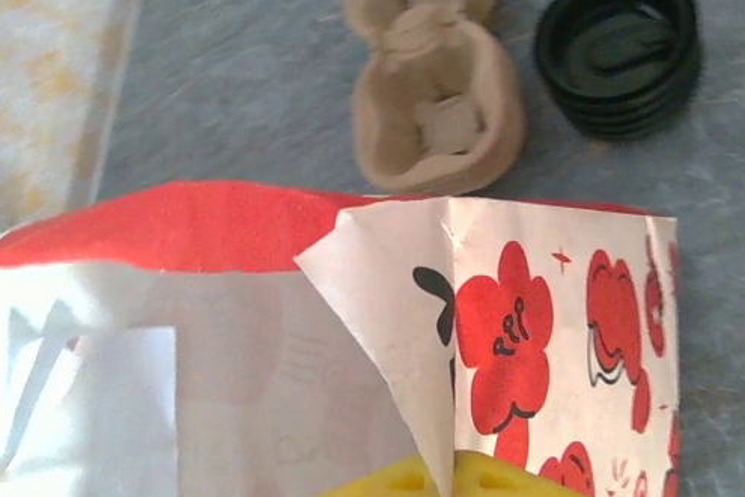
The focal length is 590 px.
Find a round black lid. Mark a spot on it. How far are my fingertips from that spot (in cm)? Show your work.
Where the fingertips would meet: pixel (456, 480), depth ≈ 9.3 cm
Round black lid: pixel (617, 38), depth ≈ 33.9 cm
Ahead = object depth − fingertip depth = 33.9 − 9.3 = 24.6 cm
Right of the fingertips ≈ 9.4 cm
Down from the fingertips ≈ -16.2 cm
Distance = √(ahead² + right² + down²) = √(24.6² + 9.4² + (-16.2)²) = 30.9 cm
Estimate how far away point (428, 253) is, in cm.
9.8
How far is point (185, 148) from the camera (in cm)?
57.6
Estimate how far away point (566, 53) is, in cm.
34.8
